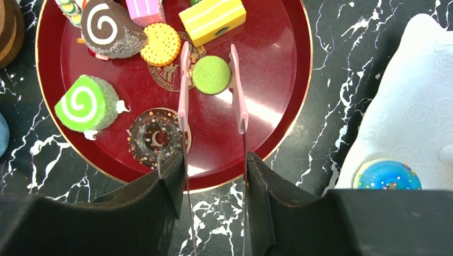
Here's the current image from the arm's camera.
Q1. If you scanned the image starting at its left edge, which would you reach last, the blue donut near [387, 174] or the green round cookie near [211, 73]?
A1. the blue donut

Q2. Shove the blue donut away from the green round cookie: does it go left or right in this picture?
A2. right

